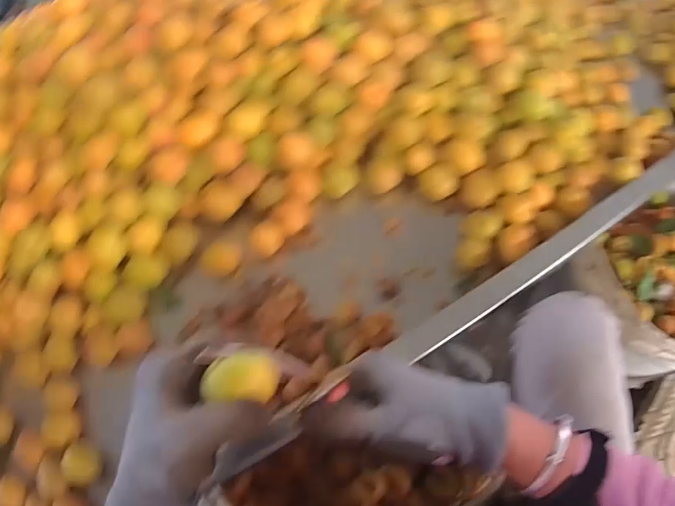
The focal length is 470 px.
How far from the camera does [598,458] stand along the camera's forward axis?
27.6cm

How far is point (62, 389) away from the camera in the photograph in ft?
1.433

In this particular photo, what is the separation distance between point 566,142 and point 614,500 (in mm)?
420

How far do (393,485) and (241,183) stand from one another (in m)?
0.398

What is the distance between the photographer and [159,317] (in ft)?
1.621

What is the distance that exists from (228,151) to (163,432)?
0.346 meters

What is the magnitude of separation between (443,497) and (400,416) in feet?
1.101

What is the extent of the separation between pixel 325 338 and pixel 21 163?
1.334 feet

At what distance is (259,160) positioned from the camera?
0.524 metres

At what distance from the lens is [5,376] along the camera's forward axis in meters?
0.444

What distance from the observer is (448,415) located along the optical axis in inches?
11.06

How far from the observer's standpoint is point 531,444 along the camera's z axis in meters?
0.277

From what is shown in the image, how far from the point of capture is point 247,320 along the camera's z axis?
0.462 metres

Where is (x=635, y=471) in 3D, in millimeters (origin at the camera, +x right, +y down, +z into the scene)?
(215, 150, 261)

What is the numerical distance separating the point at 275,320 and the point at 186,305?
0.386ft

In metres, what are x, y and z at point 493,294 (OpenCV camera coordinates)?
(0.151, 0.038, 0.439)

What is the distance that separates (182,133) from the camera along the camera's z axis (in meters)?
0.509

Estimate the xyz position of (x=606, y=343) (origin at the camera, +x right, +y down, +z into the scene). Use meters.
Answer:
(0.251, 0.078, 0.383)
